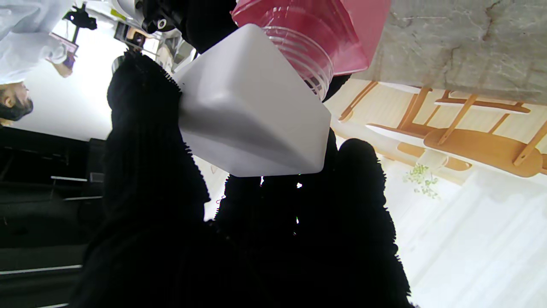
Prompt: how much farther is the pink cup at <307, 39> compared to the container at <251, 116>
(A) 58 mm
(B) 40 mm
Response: B

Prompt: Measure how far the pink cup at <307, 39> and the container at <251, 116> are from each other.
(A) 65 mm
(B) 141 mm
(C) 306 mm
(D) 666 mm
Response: A

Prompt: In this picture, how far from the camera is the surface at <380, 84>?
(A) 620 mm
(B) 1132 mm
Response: A

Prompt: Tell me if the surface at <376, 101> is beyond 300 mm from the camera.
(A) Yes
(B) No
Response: A

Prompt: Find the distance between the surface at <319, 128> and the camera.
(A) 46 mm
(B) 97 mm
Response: B

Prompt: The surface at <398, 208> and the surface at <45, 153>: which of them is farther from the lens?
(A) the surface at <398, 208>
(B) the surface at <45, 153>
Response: B

